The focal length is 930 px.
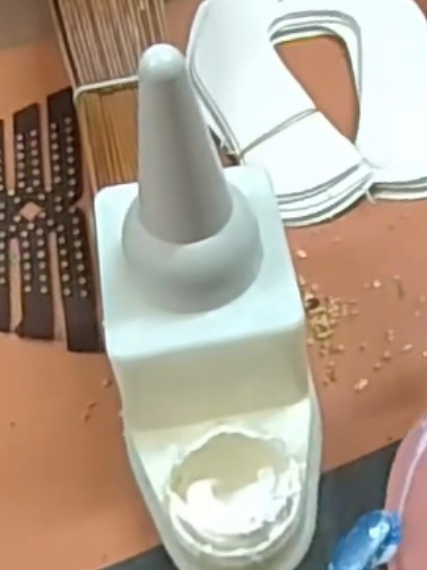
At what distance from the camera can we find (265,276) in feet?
1.559

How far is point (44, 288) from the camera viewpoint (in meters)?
0.612

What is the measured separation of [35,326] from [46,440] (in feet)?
0.250

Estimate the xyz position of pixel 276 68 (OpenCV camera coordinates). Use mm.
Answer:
(46, -158, 670)

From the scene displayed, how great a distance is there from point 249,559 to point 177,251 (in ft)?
0.512

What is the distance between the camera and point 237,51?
2.250 ft

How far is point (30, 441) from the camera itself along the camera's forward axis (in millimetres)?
563

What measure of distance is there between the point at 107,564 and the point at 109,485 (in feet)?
0.144

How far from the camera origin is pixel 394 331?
576mm

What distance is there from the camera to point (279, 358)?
1.627 feet

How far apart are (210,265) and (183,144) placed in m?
0.069

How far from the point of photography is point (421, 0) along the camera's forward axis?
717mm

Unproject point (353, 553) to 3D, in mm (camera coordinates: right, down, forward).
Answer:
(52, 98, 346)

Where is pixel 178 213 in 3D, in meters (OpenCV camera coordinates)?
(-0.015, -0.033, 0.425)

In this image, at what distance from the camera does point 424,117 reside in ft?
2.124

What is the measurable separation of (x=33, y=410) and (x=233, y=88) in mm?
262

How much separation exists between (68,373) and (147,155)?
0.211 m

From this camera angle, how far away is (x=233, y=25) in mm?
702
